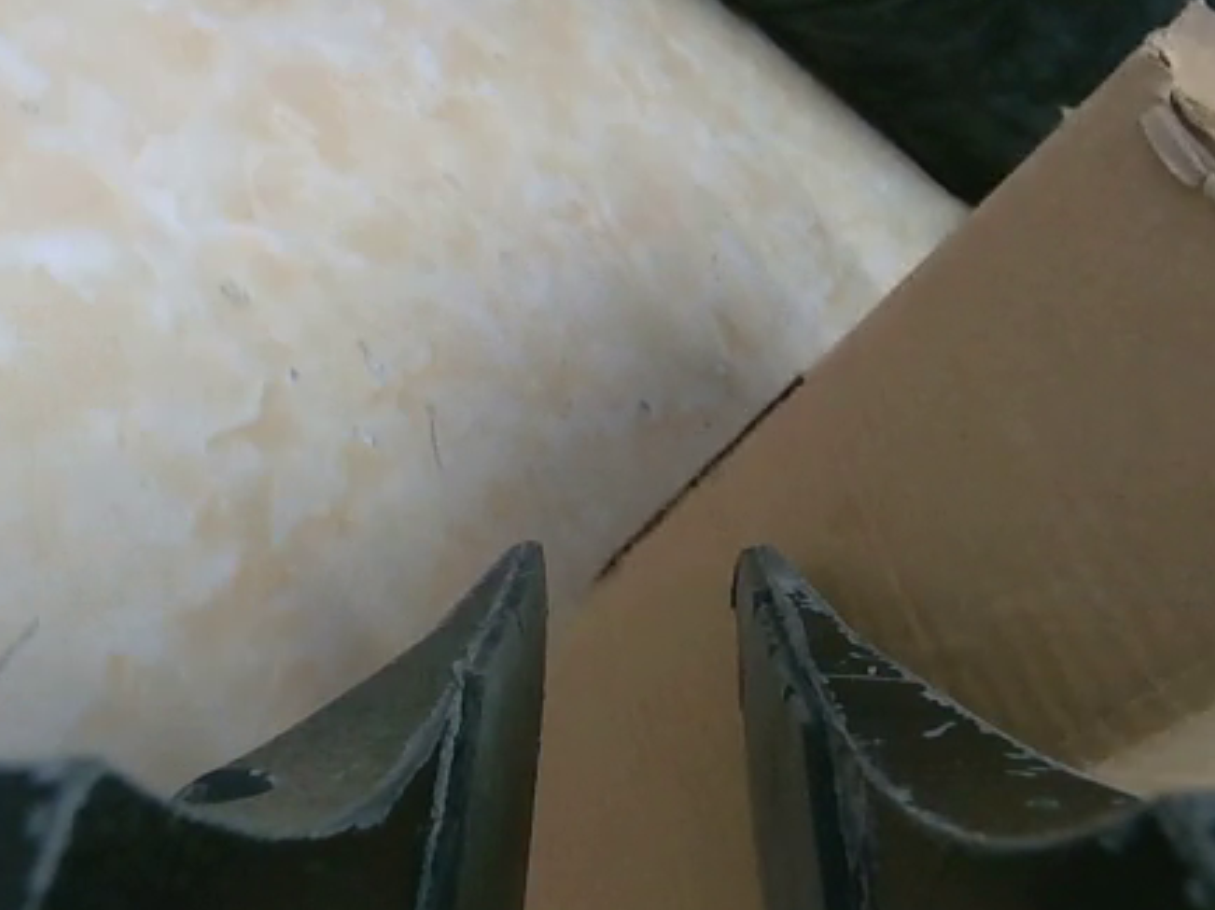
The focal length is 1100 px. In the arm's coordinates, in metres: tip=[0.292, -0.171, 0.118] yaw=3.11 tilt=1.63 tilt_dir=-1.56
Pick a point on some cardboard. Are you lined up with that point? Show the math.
Cardboard: at (1157, 471)
Where the gripper would land if lowered vertically: (323, 841)
Gap right in the picture ≈ 0.026 m
Gap up in the picture ≈ -0.009 m (measured in the arm's xy plane; from this camera angle, the point appears above the landing spot)
Picture right, in the arm's axes = (cos(yaw), sin(yaw)) = (cos(3.11), sin(3.11)) = (-1.000, 0.032)
Picture up, in the arm's axes = (-sin(yaw), cos(yaw)) = (-0.032, -1.000)
Move = gap right × picture right + gap up × picture up = 0.026 × (-1.000, 0.032) + (-0.009) × (-0.032, -1.000) = (-0.026, 0.010) m
Goal = tip + move = (0.292, -0.171) + (-0.026, 0.010) = (0.266, -0.161) m
Length of the move = √((-0.026)² + 0.010²) = 0.028 m
Lined up (within 0.02 m)? 0.028 ≥ 0.02, so no
